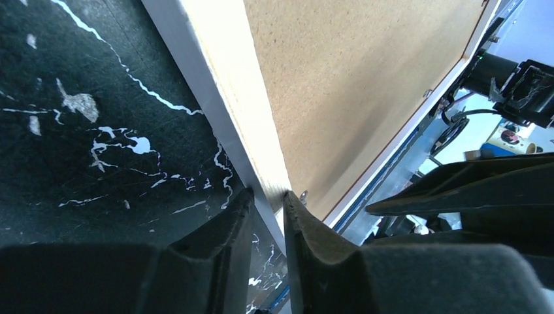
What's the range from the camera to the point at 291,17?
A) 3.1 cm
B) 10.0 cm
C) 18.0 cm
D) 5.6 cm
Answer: B
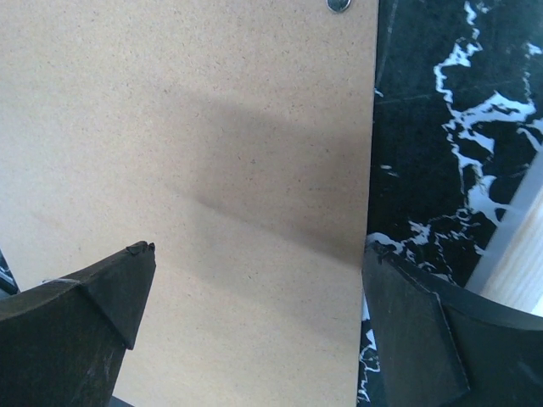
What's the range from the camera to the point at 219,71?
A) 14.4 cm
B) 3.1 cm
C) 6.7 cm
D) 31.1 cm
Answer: A
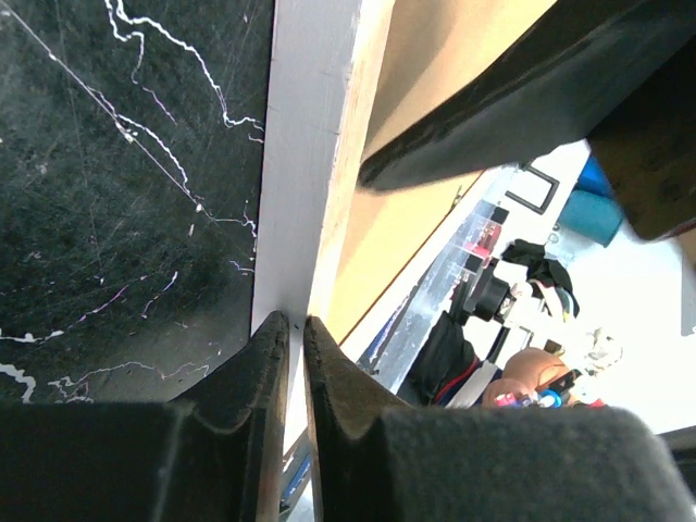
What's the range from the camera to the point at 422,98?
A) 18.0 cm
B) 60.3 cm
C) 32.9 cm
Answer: A
